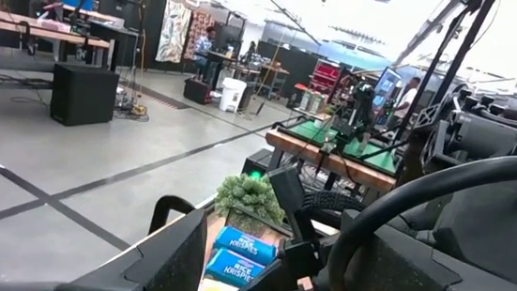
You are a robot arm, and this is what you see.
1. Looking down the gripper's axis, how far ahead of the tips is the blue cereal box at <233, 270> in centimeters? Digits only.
17.4
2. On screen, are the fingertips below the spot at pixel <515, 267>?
no
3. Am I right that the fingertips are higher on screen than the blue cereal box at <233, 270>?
yes
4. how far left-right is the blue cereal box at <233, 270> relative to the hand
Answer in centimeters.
left 3.0
